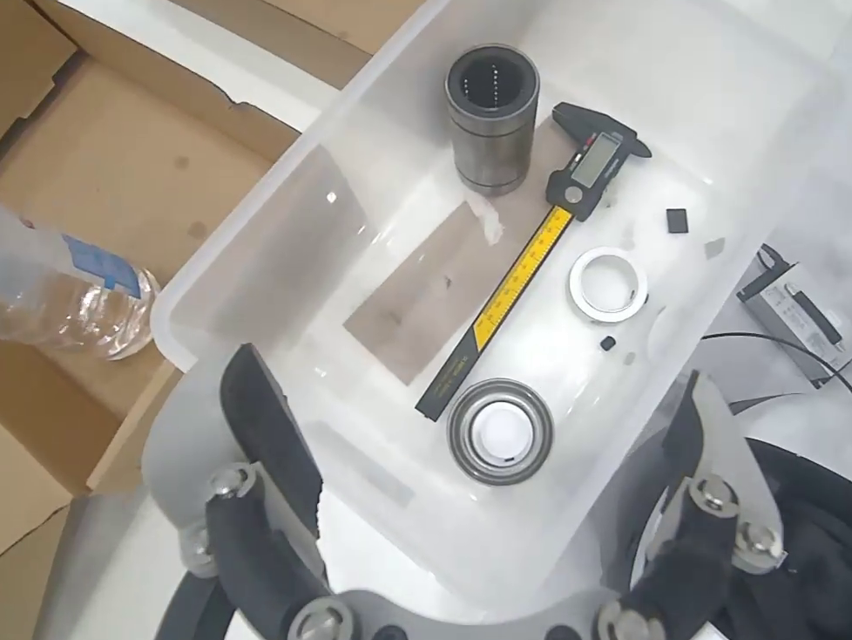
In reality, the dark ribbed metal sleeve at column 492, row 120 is 5 cm wide.
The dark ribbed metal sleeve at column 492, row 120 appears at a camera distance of 21 cm.
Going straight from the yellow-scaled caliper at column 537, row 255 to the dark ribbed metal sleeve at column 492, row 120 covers 9 cm.
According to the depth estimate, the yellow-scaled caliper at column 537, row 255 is 27 cm from the camera.
